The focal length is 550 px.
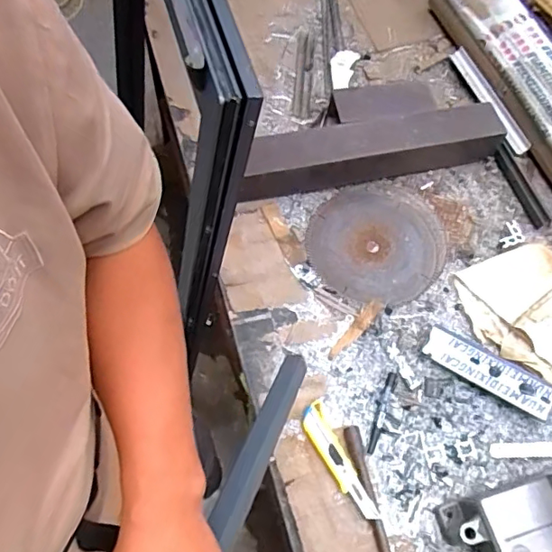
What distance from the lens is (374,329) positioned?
932 millimetres

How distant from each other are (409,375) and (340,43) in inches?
30.07

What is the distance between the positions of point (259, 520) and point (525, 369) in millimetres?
813

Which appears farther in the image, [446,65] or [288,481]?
[446,65]

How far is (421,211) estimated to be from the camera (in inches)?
41.71

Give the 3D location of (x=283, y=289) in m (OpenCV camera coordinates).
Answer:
(0.013, 0.024, 0.947)

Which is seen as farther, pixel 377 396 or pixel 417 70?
pixel 417 70

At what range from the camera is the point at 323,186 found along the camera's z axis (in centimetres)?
103.5

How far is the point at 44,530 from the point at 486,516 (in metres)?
0.576

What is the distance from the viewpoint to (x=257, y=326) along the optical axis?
907mm

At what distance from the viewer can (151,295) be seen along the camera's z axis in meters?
0.435

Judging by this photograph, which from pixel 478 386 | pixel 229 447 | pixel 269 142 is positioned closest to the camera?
pixel 478 386

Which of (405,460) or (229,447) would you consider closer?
(405,460)

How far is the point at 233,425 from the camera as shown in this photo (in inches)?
60.25

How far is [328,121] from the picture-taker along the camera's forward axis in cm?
109.8

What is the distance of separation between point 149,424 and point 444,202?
2.679ft

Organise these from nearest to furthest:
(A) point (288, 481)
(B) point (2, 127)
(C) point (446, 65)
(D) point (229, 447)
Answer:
(B) point (2, 127) < (A) point (288, 481) < (C) point (446, 65) < (D) point (229, 447)

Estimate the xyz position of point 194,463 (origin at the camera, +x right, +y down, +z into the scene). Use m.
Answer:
(-0.063, 0.145, 0.428)

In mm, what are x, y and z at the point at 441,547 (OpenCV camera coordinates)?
(233, 381, 774)

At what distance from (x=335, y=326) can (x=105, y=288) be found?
22.38 inches

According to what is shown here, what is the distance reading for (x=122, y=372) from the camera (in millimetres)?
417

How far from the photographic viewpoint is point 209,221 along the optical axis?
0.751 meters

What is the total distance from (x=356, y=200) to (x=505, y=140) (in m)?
0.315
